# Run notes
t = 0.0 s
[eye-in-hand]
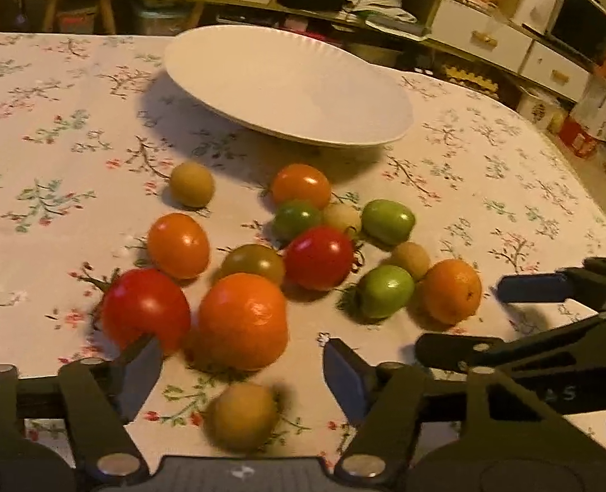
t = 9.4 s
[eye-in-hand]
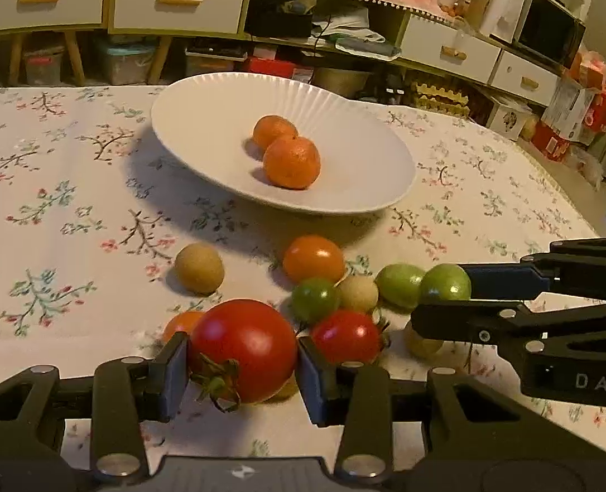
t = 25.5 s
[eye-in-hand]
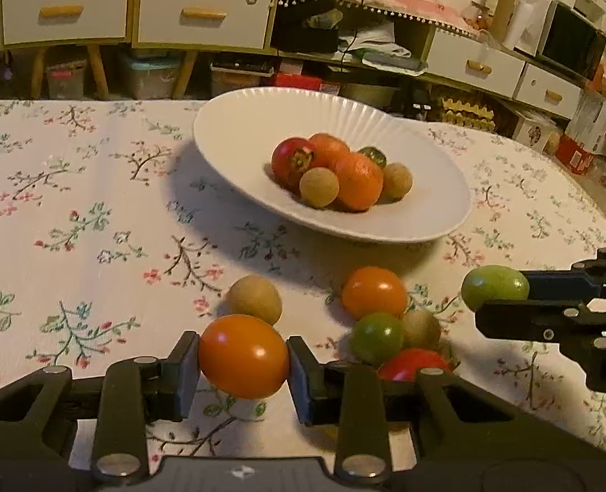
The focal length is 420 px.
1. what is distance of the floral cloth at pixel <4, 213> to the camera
The floral cloth at pixel <4, 213> sits about 0.22 m away.
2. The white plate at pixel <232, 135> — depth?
It's 0.30 m away.
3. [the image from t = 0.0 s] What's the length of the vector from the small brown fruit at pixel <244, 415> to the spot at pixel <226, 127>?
Estimated: 0.23 m.
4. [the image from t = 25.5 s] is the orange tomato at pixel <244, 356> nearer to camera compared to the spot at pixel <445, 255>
Yep
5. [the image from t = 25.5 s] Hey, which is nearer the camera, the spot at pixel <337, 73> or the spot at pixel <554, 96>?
The spot at pixel <337, 73> is in front.
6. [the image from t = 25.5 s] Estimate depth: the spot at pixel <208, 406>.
Somewhere near 0.17 m.
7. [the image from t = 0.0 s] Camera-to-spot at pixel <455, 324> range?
0.24 m from the camera.
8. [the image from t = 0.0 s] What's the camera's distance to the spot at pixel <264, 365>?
The spot at pixel <264, 365> sits about 0.17 m away.
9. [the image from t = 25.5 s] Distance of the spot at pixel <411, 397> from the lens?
I'd estimate 0.09 m.
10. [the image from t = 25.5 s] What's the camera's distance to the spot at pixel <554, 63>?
It's about 1.36 m away.
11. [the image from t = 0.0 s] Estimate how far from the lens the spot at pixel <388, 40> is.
The camera is 1.28 m from the spot at pixel <388, 40>.
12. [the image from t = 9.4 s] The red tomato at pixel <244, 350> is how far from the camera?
The red tomato at pixel <244, 350> sits about 0.13 m away.
